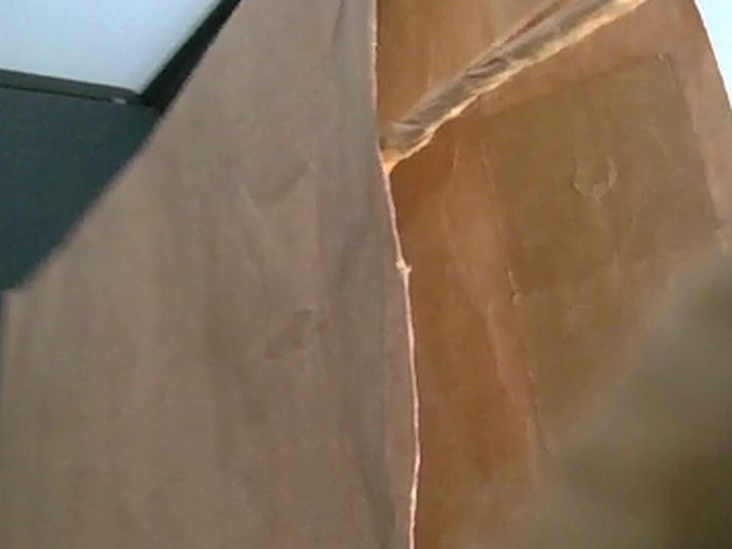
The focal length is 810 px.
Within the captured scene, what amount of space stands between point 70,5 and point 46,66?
7.7 centimetres

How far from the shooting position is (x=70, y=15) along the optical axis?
75.4cm

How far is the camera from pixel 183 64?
89.2 centimetres

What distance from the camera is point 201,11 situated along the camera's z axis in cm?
86.5

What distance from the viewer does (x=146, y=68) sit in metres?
0.891

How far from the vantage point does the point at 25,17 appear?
2.375ft

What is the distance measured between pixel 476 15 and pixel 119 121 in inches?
29.68

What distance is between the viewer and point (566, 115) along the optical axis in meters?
0.120

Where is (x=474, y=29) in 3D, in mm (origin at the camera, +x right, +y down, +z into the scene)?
(15, -34, 116)

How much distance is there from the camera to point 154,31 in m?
0.845

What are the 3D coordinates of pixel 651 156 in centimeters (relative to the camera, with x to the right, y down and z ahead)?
(4.1, -1.7, 11.5)

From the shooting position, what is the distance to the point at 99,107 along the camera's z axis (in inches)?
31.62

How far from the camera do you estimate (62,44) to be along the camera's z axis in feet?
2.557

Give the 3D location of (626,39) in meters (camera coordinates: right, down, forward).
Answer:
(0.038, -0.034, 0.119)
